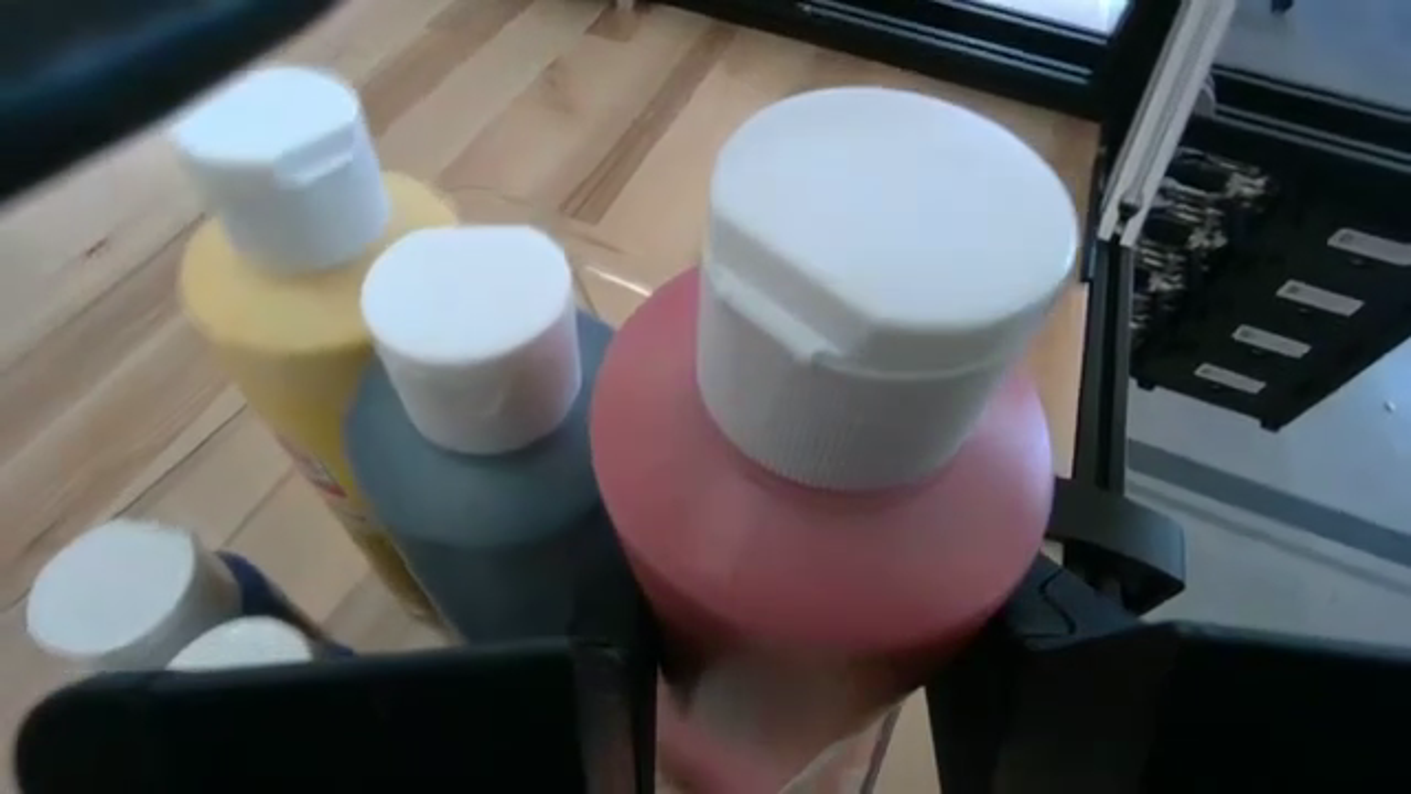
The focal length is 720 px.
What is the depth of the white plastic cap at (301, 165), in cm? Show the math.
True size ≈ 2.7 cm
Opposite edges: (216, 215), (365, 128)
Size in the image = √((365 - 216)² + (215 - 128)²) = 173 px
Depth = focal length · true size / size in the image = 720 · 2.7 / 173 = 11.2 cm
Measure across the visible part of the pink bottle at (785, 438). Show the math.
True size ≈ 4.9 cm
Opposite edges: (591, 419), (1049, 466)
Size in the image = √((1049 - 591)² + (466 - 419)²) = 460 px
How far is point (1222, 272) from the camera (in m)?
0.49
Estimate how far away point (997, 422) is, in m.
0.07
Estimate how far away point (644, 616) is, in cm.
7.7
